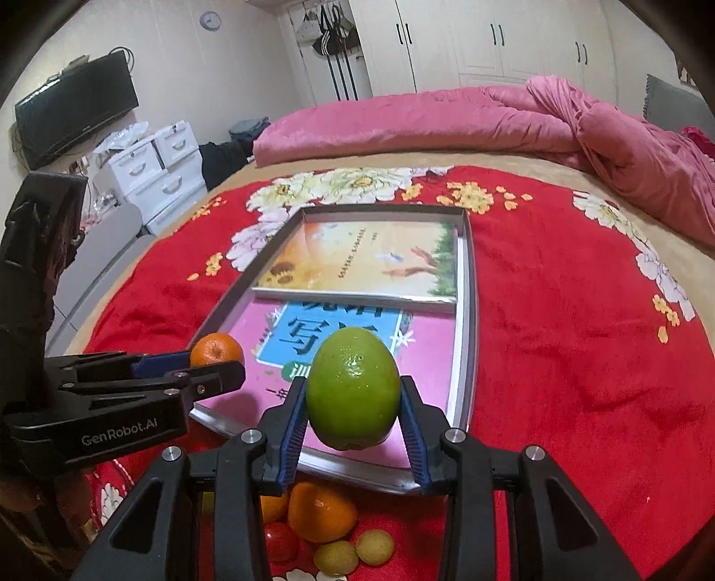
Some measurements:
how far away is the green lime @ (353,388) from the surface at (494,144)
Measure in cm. The direct distance between the surface at (494,144) and the green lime @ (353,388) works out to 67.3 cm.
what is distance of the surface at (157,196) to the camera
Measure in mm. From the lens, the surface at (157,196) is about 1045 mm away.
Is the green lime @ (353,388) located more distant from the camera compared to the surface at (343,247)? No
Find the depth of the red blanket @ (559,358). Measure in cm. In camera coordinates, the red blanket @ (559,358) has a depth of 16.8 cm.
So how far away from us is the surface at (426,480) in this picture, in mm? From where the picture was taken, the surface at (426,480) is about 62 mm away.
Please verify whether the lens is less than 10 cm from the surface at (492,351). No
